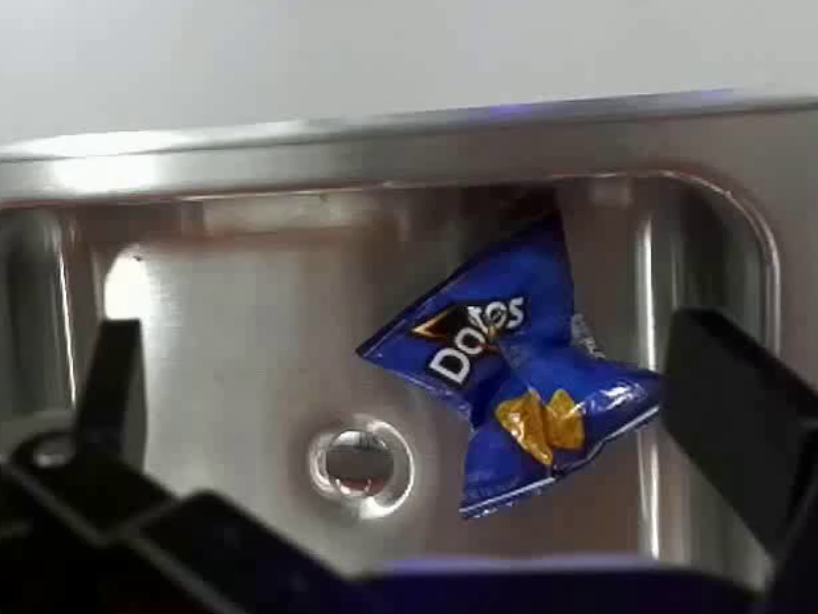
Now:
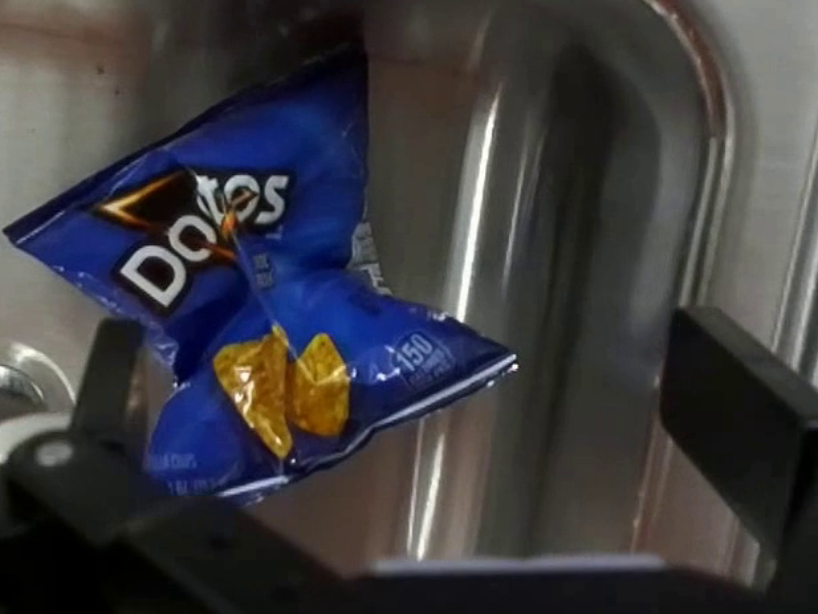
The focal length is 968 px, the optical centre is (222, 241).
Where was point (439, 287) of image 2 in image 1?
[633, 347]
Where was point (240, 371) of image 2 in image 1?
[513, 417]
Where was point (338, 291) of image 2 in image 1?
[566, 360]
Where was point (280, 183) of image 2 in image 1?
[518, 302]
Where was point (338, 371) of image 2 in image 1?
[574, 410]
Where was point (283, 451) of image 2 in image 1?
[548, 461]
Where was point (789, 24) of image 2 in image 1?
[793, 189]
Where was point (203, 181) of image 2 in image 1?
[471, 309]
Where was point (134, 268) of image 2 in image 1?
[437, 363]
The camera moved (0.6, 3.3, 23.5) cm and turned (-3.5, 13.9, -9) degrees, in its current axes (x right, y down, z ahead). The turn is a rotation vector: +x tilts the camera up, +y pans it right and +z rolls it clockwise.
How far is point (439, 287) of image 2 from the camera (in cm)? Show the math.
Same point in image 1: (633, 347)
Lens distortion: small
With the camera's turn undone = (633, 347) rotated by (3.5, -13.9, 9) degrees = (361, 323)
Shift in x = 361 - 439 = -78 px
Pixels from centre = 361 - 222 = 139 px
Depth = (focal length * move right - pixels from centre * move ahead) / shift = (968 * 0.6 - 139 * 23.5) / (-78) = (580.8 - 3266.5) / (-78) = -2685.7 / (-78) = 34.4 cm
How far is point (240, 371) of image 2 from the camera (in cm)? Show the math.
Same point in image 1: (513, 417)
Lens distortion: small
With the camera's turn undone = (513, 417) rotated by (3.5, -13.9, 9) degrees = (244, 374)
Shift in x = 244 - 240 = 4 px, too small to triangulate
Depth: about 31.3 cm
